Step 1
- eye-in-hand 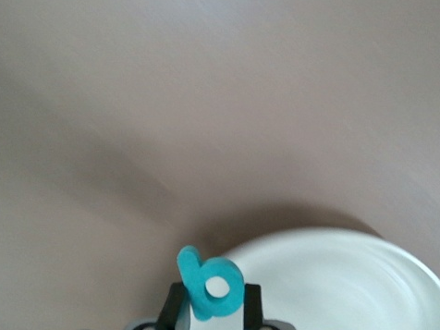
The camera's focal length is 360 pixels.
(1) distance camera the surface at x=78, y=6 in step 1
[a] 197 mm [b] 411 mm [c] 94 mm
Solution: a
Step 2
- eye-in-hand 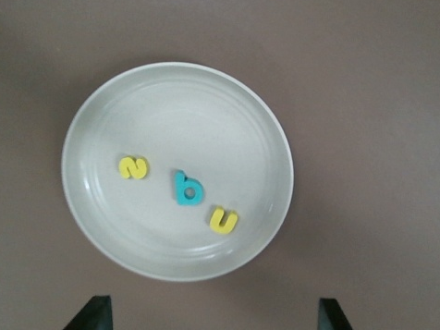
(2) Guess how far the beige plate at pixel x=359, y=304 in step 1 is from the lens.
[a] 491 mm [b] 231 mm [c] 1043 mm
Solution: b
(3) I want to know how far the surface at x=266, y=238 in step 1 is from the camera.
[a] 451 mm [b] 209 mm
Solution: b
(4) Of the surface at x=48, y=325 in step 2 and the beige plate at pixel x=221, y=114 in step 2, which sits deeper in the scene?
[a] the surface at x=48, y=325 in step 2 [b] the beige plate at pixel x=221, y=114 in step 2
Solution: a
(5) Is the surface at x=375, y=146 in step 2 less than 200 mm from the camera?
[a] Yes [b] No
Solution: b
